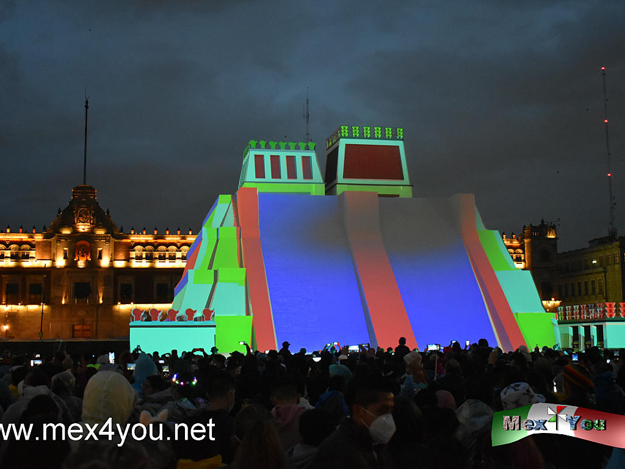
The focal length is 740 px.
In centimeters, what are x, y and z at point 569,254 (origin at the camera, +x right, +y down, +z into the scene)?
(2558, 204, 7415)

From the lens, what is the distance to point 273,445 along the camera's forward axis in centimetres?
406

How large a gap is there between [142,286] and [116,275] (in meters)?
2.35

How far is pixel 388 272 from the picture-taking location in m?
30.7

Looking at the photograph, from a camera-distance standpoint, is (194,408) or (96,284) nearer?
(194,408)

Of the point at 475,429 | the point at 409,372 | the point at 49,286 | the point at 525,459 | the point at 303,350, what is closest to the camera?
the point at 525,459

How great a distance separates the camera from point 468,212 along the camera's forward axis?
33622 millimetres

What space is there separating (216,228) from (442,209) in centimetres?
1046

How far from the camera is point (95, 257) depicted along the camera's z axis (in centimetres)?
6260

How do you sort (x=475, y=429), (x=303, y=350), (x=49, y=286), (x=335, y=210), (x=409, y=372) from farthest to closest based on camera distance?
1. (x=49, y=286)
2. (x=335, y=210)
3. (x=303, y=350)
4. (x=409, y=372)
5. (x=475, y=429)

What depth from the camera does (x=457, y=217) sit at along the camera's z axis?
33868 mm

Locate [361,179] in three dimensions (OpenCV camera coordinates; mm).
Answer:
(2524, -2874, 38616)

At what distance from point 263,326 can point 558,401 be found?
2069cm

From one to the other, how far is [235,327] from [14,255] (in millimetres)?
41586

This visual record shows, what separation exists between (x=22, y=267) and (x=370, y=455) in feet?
205

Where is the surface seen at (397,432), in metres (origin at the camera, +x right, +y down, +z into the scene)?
(0.61, 1.43, 5.37)

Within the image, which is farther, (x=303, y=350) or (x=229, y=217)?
(x=229, y=217)

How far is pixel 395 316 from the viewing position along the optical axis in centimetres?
2881

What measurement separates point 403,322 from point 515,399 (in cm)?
2265

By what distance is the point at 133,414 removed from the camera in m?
5.97

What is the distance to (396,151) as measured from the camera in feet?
130

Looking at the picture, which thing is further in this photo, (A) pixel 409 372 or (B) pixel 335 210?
(B) pixel 335 210

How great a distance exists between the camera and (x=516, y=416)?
15.0 feet
